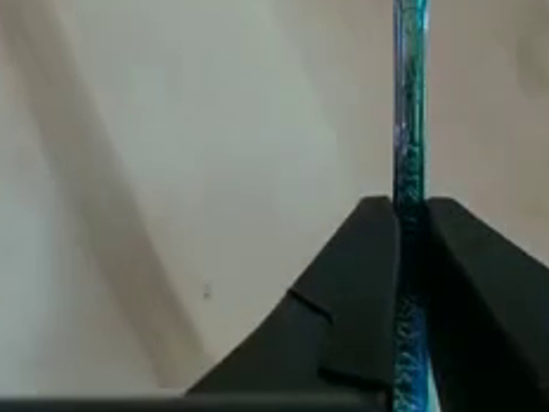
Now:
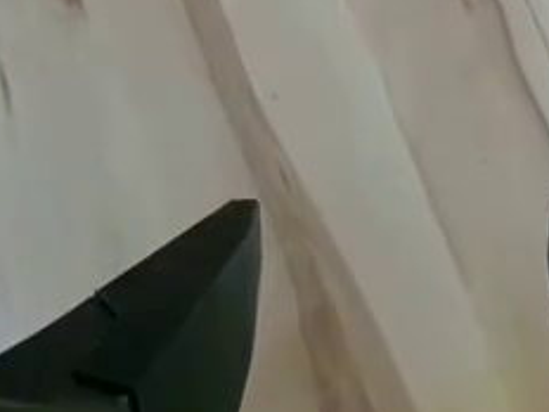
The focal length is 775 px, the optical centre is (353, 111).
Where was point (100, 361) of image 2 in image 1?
on the gripper
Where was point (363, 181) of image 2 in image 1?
out of view
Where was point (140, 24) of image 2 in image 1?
out of view
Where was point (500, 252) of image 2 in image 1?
out of view
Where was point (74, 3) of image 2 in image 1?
out of view
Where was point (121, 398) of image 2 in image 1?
on the gripper
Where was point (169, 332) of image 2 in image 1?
on the gripper
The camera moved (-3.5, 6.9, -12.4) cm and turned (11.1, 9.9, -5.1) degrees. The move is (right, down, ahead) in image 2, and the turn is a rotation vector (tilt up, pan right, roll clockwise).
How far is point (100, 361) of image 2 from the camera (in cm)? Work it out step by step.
Same point in image 1: it moves with the camera, so can't triangulate
Estimated depth ≈ 6.3 cm
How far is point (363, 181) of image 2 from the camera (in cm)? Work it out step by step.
Same point in image 1: out of view, so can't triangulate
Estimated depth ≈ 26.7 cm
